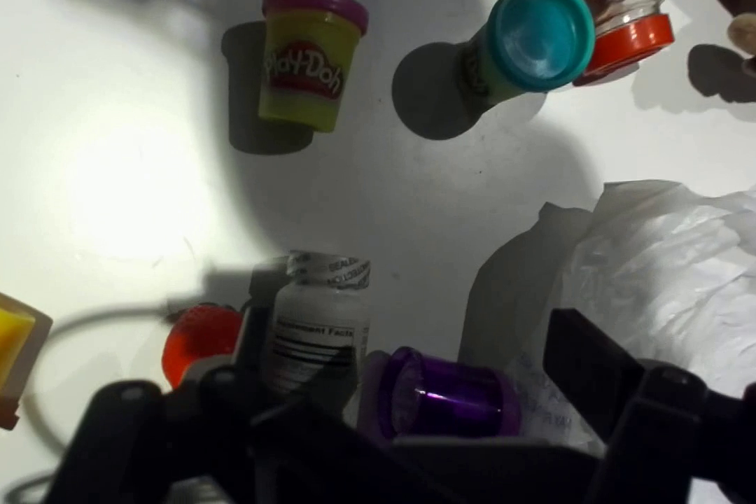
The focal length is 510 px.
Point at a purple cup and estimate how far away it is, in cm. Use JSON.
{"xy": [444, 397], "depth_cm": 23.8}
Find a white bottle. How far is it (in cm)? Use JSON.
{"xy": [316, 340], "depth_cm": 20.2}
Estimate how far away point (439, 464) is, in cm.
9.0
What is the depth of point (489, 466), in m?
0.090
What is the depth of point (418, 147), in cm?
27.9
